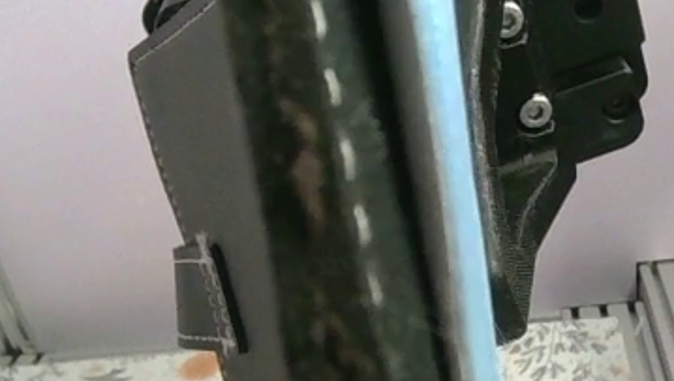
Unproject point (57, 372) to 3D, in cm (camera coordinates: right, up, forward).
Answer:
(-29.3, -19.4, 91.9)

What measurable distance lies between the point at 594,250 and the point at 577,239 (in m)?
0.02

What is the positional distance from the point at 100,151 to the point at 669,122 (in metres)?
0.58

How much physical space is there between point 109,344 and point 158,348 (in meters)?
0.07

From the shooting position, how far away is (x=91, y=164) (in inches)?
35.35

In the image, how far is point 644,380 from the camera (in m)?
0.70

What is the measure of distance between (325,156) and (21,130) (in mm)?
901

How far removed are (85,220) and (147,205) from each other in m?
0.07

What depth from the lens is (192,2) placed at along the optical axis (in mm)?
163

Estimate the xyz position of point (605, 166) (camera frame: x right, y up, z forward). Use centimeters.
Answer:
(27.5, 2.5, 80.3)

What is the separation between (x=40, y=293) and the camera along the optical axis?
38.83 inches

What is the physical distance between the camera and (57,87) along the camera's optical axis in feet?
2.83

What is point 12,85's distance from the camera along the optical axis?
34.16 inches

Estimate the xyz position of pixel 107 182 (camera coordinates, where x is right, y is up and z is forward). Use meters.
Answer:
(-0.237, 0.008, 0.904)

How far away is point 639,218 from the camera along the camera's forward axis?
826mm

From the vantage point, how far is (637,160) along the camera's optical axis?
79.5cm

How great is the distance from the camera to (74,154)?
894 mm
